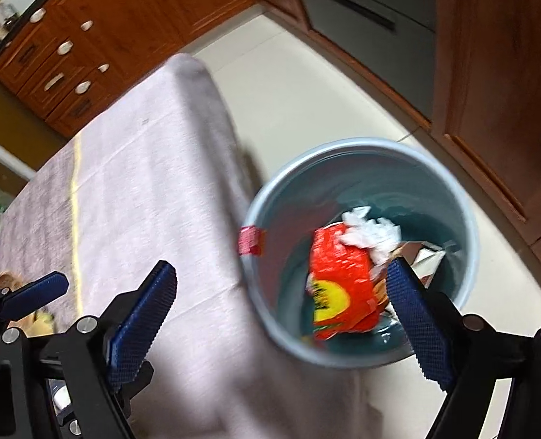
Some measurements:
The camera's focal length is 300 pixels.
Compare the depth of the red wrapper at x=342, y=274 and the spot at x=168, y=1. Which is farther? The spot at x=168, y=1.
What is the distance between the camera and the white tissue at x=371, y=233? About 405 mm.
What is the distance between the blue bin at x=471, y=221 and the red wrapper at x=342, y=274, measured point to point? About 208 mm.
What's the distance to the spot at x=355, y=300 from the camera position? About 361 mm.
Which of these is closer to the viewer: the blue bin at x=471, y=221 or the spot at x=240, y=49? The blue bin at x=471, y=221.
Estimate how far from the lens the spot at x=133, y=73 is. About 1232 mm.
